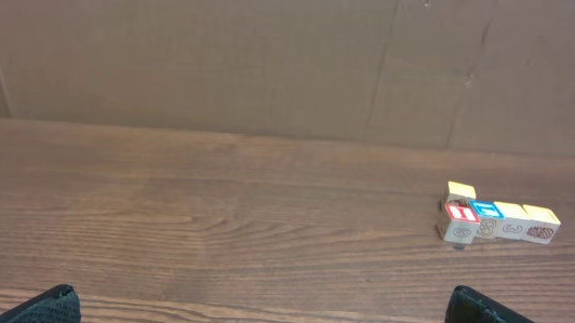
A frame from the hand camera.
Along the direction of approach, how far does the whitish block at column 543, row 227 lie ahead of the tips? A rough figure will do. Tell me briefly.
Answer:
26cm.
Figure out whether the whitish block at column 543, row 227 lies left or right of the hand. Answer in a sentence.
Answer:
I'd say right.
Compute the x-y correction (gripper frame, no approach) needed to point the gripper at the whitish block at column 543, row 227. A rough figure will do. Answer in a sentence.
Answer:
The gripper should go 32cm to the right and 14cm down.
